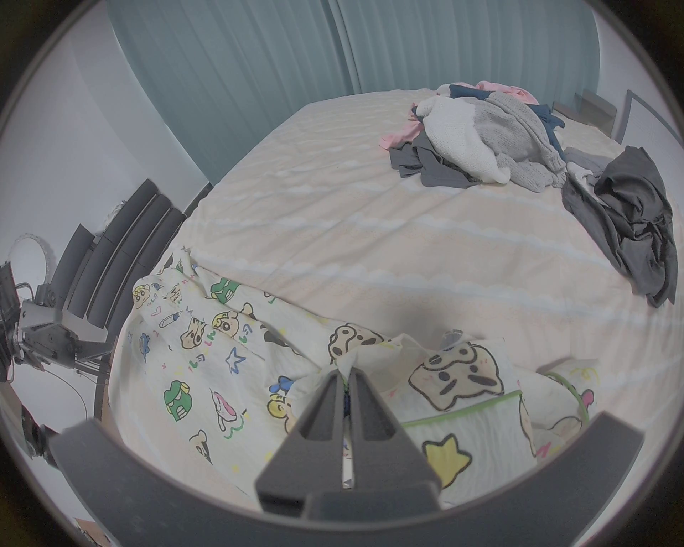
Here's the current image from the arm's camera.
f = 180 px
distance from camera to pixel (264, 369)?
0.131 m.
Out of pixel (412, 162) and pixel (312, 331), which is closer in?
Pixel (312, 331).
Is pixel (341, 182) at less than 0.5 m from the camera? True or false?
True.
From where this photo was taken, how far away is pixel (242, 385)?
0.122 m.
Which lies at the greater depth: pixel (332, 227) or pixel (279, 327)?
Pixel (332, 227).
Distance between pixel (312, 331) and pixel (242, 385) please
0.073 m.
